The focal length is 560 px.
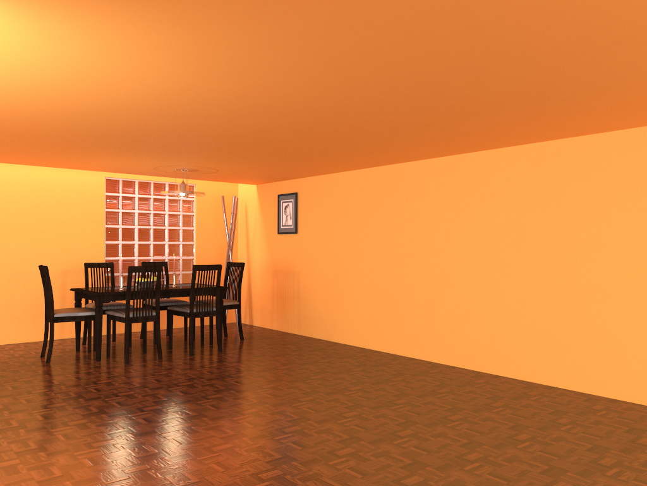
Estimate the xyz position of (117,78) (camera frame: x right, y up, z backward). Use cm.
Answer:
(-92, 74, -250)

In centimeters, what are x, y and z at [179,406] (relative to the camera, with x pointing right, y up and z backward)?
(-87, -99, -338)

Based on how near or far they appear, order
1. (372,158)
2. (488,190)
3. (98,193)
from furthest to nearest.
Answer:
(98,193) > (372,158) > (488,190)

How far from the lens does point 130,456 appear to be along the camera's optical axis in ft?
8.44

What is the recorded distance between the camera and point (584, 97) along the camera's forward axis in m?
2.79

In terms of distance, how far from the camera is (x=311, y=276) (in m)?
5.99

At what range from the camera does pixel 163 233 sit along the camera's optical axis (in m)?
6.54

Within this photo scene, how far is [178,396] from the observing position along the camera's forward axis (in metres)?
3.61

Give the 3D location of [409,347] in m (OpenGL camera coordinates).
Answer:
(0.76, -0.91, -4.92)

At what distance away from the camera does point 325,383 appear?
13.0 ft

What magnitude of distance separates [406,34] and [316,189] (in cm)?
398

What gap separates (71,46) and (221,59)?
558 millimetres

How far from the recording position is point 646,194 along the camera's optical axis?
3448mm

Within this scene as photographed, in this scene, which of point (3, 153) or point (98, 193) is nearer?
point (3, 153)

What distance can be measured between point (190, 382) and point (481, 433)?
206cm

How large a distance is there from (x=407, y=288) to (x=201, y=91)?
9.30 ft

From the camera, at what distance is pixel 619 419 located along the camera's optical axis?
316cm

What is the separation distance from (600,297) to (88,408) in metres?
3.29

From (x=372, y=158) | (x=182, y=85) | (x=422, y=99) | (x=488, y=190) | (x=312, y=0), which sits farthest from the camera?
(x=372, y=158)

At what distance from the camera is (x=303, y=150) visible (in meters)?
4.36

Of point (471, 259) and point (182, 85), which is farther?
point (471, 259)

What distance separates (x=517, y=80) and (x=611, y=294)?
1813 mm

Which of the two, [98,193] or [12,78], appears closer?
[12,78]
